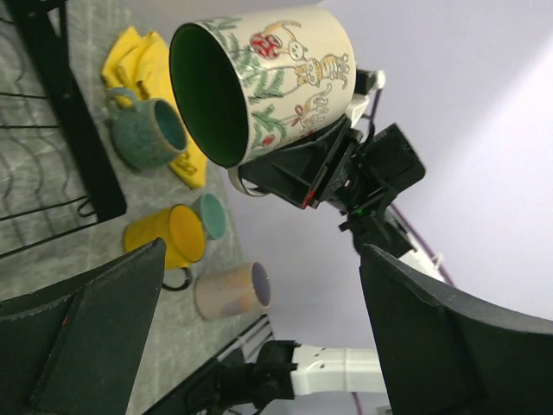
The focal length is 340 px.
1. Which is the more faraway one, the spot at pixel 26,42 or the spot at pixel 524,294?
the spot at pixel 524,294
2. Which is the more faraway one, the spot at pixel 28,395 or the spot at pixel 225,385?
the spot at pixel 225,385
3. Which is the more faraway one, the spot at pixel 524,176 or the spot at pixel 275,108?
the spot at pixel 524,176
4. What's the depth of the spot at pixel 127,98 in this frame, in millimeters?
roughly 545 millimeters
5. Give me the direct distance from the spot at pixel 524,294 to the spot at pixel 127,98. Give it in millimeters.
roughly 856 millimeters
